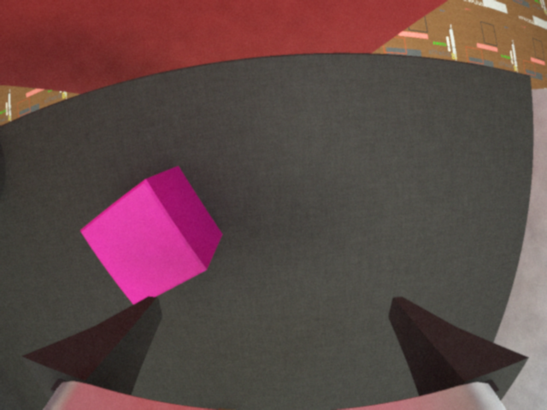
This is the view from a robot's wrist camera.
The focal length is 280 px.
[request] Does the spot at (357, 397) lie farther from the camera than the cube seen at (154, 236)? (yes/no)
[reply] yes
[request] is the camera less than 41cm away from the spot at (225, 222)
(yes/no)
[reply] yes
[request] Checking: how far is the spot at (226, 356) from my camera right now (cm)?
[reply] about 25.0cm
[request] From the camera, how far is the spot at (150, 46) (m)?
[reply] about 0.438m
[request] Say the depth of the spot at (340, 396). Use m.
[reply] about 0.271m
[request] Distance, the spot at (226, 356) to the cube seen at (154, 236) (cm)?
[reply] about 16.6cm
